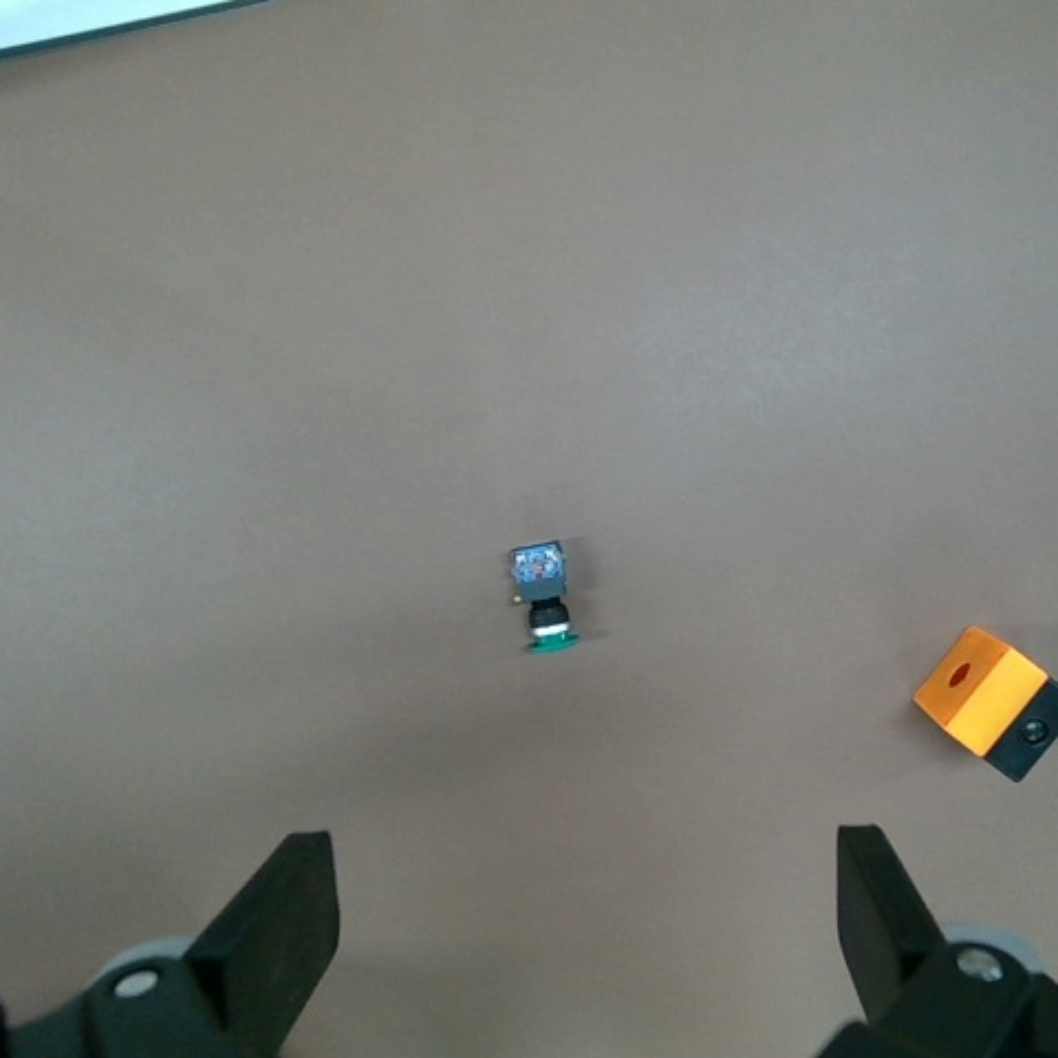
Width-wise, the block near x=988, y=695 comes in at 9 cm.
